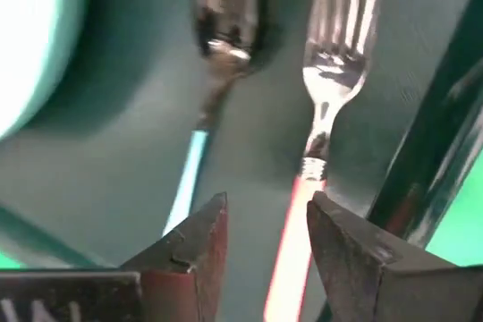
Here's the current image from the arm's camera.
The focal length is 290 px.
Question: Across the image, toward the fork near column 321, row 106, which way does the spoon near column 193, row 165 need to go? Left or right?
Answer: Right.

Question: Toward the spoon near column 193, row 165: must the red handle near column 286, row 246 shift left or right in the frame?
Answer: Left.

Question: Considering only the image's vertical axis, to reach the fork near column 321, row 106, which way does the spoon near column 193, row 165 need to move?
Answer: Up.

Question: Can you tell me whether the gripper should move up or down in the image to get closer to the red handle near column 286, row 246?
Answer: Down.

